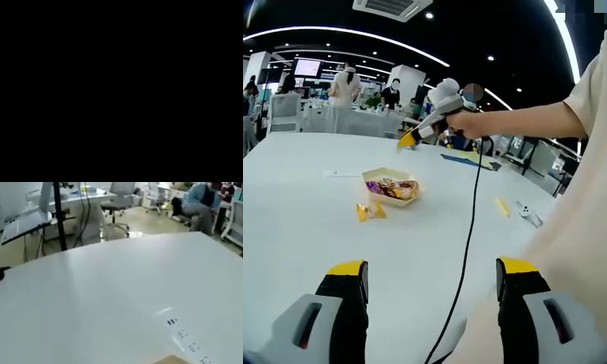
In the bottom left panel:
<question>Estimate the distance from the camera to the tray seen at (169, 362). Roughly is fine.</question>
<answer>26 cm</answer>
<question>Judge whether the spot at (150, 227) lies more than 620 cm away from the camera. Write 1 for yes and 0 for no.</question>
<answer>0</answer>
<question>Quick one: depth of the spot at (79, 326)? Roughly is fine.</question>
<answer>37 cm</answer>
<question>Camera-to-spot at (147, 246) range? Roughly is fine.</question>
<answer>71 cm</answer>
